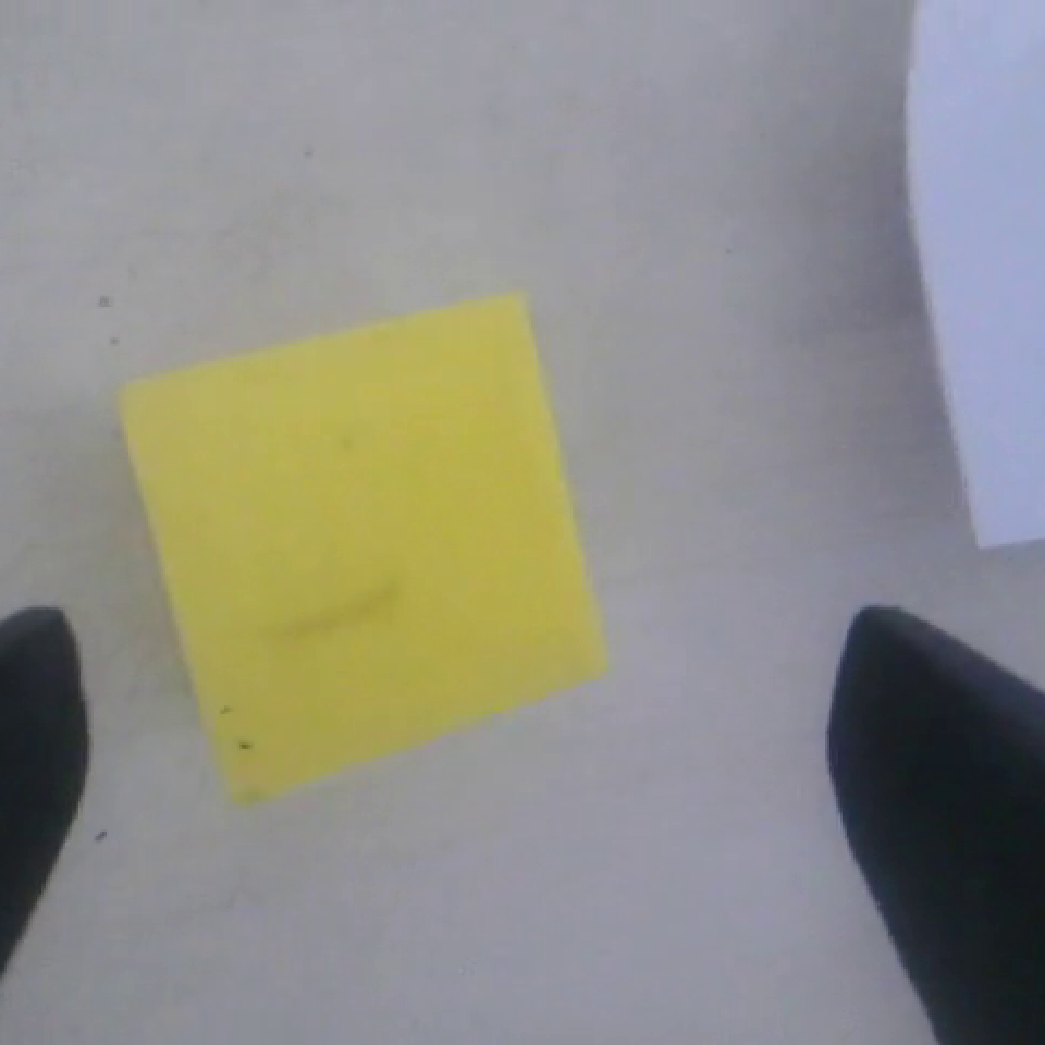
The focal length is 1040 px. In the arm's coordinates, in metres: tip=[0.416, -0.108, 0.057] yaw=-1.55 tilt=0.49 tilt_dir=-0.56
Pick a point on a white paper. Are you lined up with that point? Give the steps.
White paper: at (1039, 107)
Spot straight below the gripper: (397, 683)
Gap right in the image ≈ 0.134 m
Gap up in the image ≈ 0.110 m
Image right, in the arm's axes = (cos(yaw), sin(yaw)) = (cos(-1.55), sin(-1.55)) = (0.021, -1.000)
Image up, in the arm's axes = (-sin(yaw), cos(yaw)) = (1.000, 0.021)
Move = gap right × image right + gap up × image up = 0.134 × (0.021, -1.000) + 0.110 × (1.000, 0.021) = (0.113, -0.132) m
New position = tip + move = (0.416, -0.108) + (0.113, -0.132) = (0.529, -0.240) m
Length of the move = √(0.113² + (-0.132)²) = 0.174 m
Lined up (within 0.02 m)? 0.174 ≥ 0.02, so no
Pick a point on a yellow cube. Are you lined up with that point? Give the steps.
Yellow cube: at (358, 495)
Spot straight below the gripper: (397, 683)
Gap right in the image ≈ -0.006 m
Gap up in the image ≈ 0.026 m
Image right, in the arm's axes = (cos(yaw), sin(yaw)) = (cos(-1.55), sin(-1.55)) = (0.021, -1.000)
Image up, in the arm's axes = (-sin(yaw), cos(yaw)) = (1.000, 0.021)
Move = gap right × image right + gap up × image up = -0.006 × (0.021, -1.000) + 0.026 × (1.000, 0.021) = (0.026, 0.007) m
New position = tip + move = (0.416, -0.108) + (0.026, 0.007) = (0.442, -0.101) m
Length of the move = √(0.026² + 0.007²) = 0.027 m
Lined up (within 0.02 m)? 0.027 ≥ 0.02, so no
